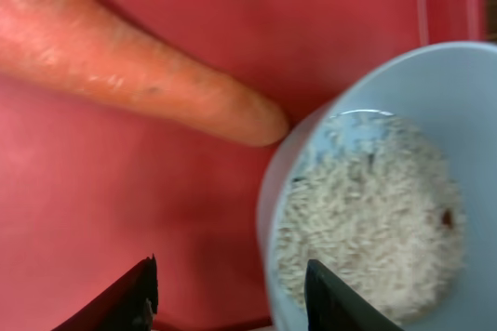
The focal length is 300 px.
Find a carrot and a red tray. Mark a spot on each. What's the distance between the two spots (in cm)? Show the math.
Carrot: at (56, 42), depth ≈ 7.9 cm
Red tray: at (82, 186), depth ≈ 11.2 cm
Difference in the image plane ≈ 4.1 cm
Depth difference = 11.2 - 7.9 = 3.3 cm
Straight-line distance = sqrt(difference in the image plane^2 + depth difference^2) = sqrt(4.1^2 + 3.3^2) = 5.3 cm
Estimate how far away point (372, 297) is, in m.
0.124
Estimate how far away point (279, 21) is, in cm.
12.0
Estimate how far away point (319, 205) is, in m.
0.122
